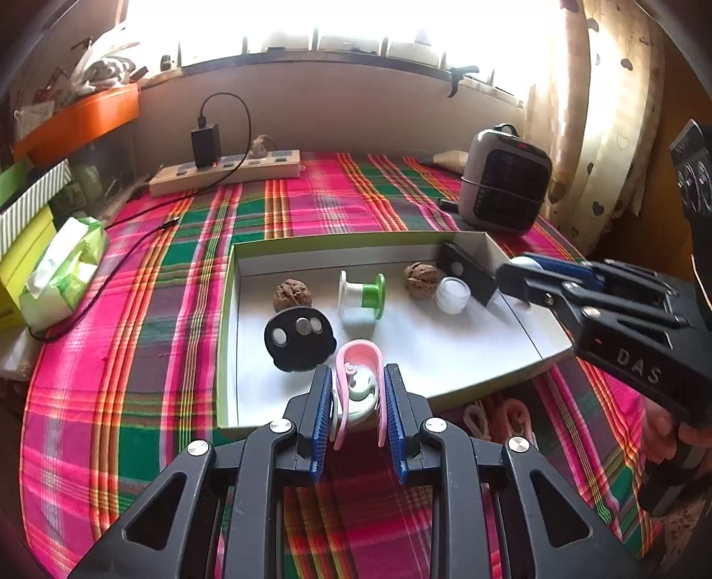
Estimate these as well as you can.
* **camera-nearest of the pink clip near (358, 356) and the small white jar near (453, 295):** The pink clip.
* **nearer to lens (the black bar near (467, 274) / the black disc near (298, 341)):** The black disc.
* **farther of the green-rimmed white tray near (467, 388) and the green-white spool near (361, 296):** The green-white spool.
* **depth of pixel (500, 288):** 139 millimeters.
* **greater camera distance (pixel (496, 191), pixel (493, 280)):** Pixel (496, 191).
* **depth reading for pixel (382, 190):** 371 millimeters.
